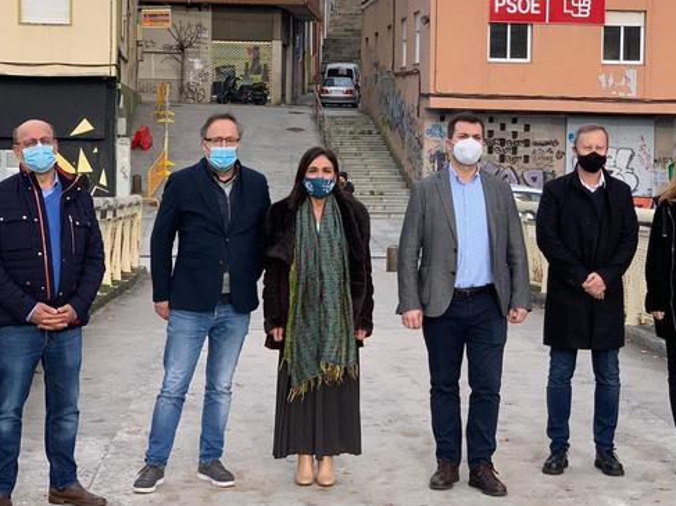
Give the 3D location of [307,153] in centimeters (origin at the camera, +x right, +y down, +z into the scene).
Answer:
(-16, -52, 730)

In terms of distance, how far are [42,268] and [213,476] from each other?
5.12ft

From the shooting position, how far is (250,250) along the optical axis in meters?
7.24

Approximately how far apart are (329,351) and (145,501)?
3.85 feet

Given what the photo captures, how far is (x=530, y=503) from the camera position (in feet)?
22.7

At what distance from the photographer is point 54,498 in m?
6.83

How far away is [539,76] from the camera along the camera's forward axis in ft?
124

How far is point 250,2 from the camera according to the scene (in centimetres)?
5565

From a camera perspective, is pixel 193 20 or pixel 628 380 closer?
pixel 628 380

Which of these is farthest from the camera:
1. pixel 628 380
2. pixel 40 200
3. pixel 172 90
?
pixel 172 90

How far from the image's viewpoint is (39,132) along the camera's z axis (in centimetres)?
659

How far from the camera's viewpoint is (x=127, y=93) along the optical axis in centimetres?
4433

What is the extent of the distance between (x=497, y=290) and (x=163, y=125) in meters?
40.4

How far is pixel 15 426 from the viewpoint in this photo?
6.62 m

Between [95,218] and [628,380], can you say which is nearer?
[95,218]

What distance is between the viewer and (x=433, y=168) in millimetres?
38672

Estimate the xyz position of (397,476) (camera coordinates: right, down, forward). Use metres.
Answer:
(0.32, 1.20, 7.54)

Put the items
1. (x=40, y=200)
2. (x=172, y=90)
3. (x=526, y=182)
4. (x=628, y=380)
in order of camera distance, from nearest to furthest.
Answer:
(x=40, y=200) < (x=628, y=380) < (x=526, y=182) < (x=172, y=90)

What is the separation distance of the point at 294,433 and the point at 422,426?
1.98 meters

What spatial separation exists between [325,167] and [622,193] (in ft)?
5.73

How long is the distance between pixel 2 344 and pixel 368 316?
189 cm

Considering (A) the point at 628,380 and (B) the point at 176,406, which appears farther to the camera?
(A) the point at 628,380

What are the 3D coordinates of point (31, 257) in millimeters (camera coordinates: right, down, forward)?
(-1400, 18, 6460)
